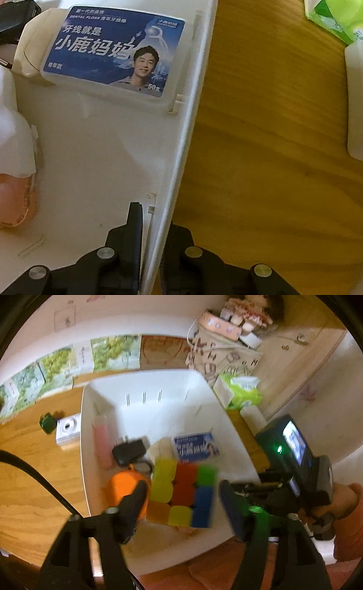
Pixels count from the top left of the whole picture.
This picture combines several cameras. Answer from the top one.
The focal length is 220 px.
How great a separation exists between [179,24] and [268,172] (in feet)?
0.392

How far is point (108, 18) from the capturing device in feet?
0.392

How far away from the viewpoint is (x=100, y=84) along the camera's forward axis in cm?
11.8

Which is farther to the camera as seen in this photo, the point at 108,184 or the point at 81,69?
the point at 108,184

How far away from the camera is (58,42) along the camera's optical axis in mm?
118

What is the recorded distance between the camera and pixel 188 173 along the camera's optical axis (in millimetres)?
156

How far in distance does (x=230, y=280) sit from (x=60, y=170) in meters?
0.127

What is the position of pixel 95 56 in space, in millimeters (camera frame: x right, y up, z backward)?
(-49, 55, -118)

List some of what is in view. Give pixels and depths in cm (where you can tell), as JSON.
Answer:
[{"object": "green tissue pack", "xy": [360, 5]}, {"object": "blue floss box", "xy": [113, 55], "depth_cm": 11.8}, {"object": "black charger", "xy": [9, 19], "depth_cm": 12.7}]

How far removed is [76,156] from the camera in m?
0.141

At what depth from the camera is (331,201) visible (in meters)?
0.162

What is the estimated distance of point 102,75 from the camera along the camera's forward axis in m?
0.118

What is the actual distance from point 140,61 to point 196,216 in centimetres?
10.9

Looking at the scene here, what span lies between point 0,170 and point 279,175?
0.651ft

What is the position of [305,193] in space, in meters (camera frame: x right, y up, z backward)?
(0.102, -0.036, -0.161)

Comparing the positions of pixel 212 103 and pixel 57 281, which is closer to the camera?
pixel 57 281

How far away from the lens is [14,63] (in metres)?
0.125

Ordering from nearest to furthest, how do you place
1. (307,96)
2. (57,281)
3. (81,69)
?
(57,281)
(81,69)
(307,96)
